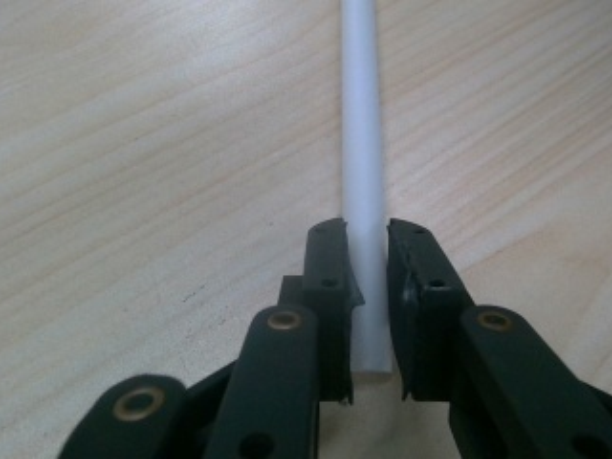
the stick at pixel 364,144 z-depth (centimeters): 12.3
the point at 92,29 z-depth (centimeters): 15.0
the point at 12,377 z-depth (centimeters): 10.3
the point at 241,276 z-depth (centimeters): 11.3
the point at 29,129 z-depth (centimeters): 13.2
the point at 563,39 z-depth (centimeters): 15.0
